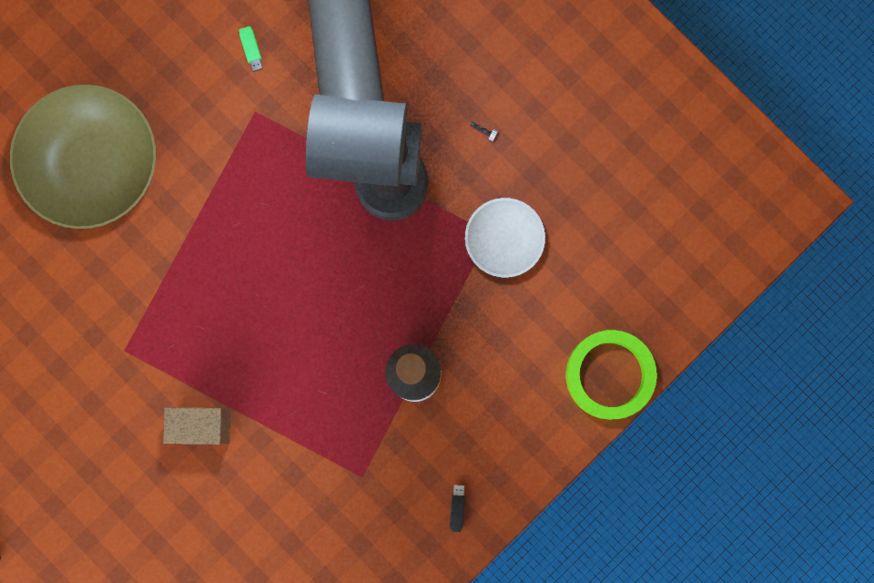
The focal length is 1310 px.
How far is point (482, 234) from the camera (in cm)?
155.7
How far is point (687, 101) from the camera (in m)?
1.577
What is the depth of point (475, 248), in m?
1.549
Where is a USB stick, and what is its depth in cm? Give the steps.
Pixel: (250, 48)
Endpoints: (244, 28), (257, 69)
Size in the image = √((257 - 244)² + (69 - 28)²) = 43 px
True size ≈ 5.2 cm
Distance = focal length × true size / size in the image = 1310 × 5.2 / 43 = 158.4 cm
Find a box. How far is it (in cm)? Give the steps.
Pixel: (197, 425)
Endpoints: (164, 425), (230, 426)
Size in the image = √((230 - 164)² + (426 - 425)²) = 66 px
True size ≈ 7.4 cm
Distance = focal length × true size / size in the image = 1310 × 7.4 / 66 = 146.9 cm
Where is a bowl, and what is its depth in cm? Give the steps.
Pixel: (504, 237)
Endpoints: (477, 209), (533, 265)
Size in the image = √((533 - 477)² + (265 - 209)²) = 79 px
True size ≈ 9.4 cm
Distance = focal length × true size / size in the image = 1310 × 9.4 / 79 = 155.9 cm
